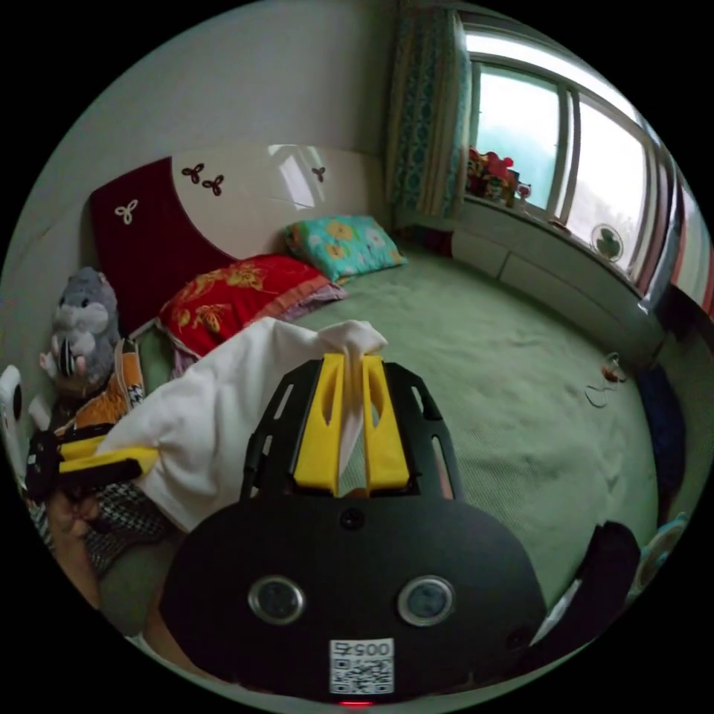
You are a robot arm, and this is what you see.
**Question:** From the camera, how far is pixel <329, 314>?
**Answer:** 709 millimeters

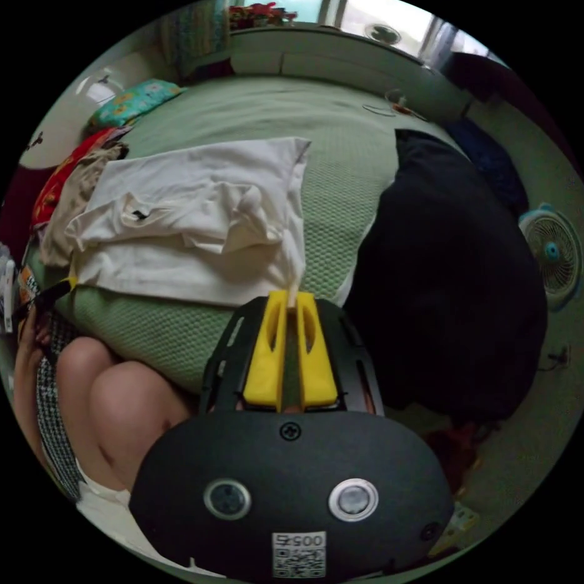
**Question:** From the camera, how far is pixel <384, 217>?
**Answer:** 118 millimeters

